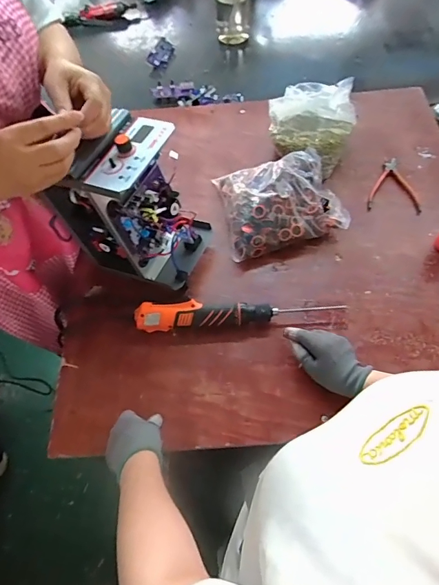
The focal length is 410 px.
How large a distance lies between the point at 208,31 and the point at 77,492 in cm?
150.6

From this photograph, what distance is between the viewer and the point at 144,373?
2.214 feet

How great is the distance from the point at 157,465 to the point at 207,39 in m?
1.23

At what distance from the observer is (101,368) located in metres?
0.68

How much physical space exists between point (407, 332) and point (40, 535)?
3.898 feet

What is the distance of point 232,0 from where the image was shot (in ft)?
3.64

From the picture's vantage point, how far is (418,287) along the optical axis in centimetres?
73.2

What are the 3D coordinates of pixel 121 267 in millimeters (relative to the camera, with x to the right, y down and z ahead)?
(-186, -47, 771)

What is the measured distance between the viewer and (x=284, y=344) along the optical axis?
0.68 m

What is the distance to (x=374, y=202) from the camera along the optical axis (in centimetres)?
82.9

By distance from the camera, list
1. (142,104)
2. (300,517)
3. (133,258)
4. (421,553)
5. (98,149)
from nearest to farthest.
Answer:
(421,553), (300,517), (98,149), (133,258), (142,104)

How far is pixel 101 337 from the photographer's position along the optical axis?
2.277 feet

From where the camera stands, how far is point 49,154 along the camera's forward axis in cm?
47.6

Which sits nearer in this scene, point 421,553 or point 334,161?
point 421,553

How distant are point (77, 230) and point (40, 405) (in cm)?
99.4

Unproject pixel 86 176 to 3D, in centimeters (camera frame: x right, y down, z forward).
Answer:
(-18.3, -15.9, 56.0)

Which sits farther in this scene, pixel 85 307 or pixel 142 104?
pixel 142 104

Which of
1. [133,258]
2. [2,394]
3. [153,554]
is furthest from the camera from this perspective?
[2,394]

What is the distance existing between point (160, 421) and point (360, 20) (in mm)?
1396

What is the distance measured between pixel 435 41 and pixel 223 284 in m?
1.11

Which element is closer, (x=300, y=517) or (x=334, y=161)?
(x=300, y=517)

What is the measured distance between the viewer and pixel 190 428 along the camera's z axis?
62.0cm

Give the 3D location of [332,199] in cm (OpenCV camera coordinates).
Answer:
(21.3, -17.6, 77.1)
